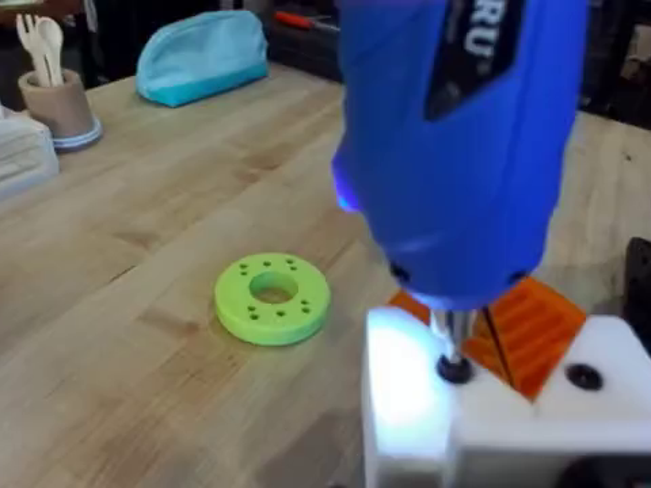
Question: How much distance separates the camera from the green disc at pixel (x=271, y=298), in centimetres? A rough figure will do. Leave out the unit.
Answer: 40

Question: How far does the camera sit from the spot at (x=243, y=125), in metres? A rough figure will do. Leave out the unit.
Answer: 0.66

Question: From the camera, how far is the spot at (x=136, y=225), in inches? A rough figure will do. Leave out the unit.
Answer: 18

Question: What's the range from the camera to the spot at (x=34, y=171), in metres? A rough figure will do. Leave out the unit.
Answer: 0.50

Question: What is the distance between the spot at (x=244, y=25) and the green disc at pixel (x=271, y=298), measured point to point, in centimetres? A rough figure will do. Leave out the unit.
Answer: 50

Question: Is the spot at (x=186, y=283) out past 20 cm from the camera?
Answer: Yes

